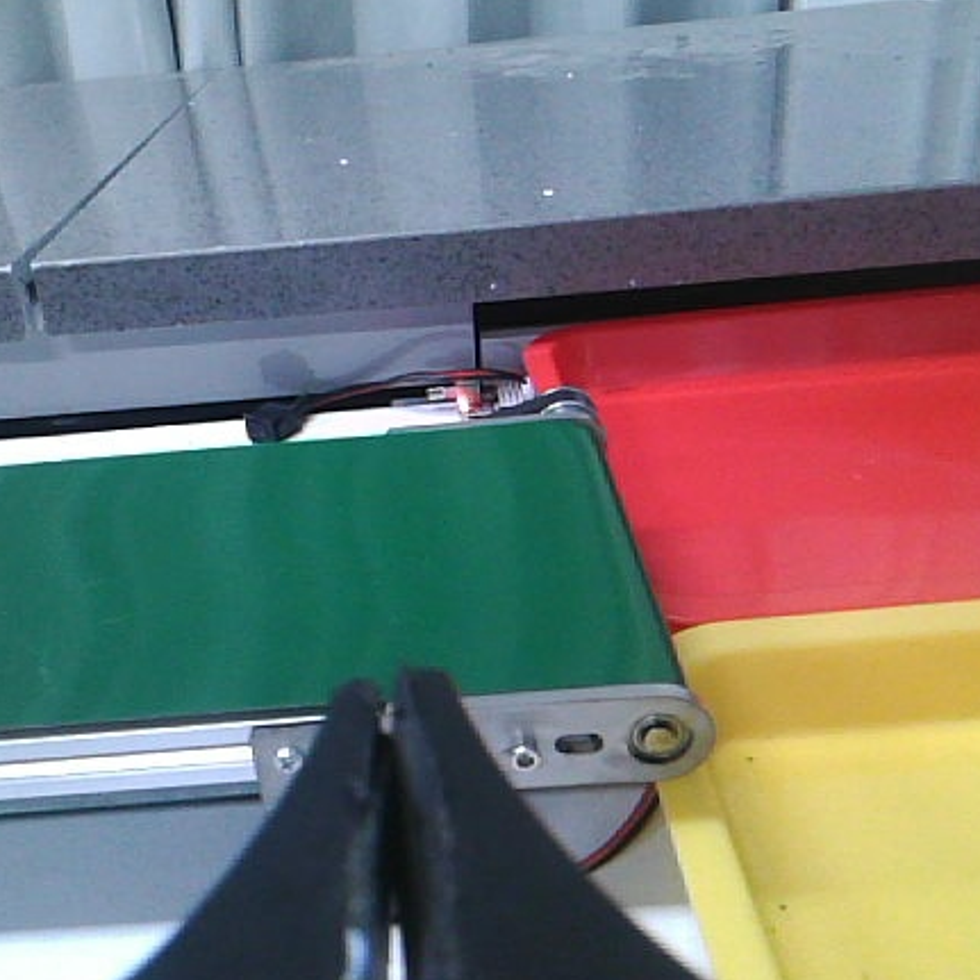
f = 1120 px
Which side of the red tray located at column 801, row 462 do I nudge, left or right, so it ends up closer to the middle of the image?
right
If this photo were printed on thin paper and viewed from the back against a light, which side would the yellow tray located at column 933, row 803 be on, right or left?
left
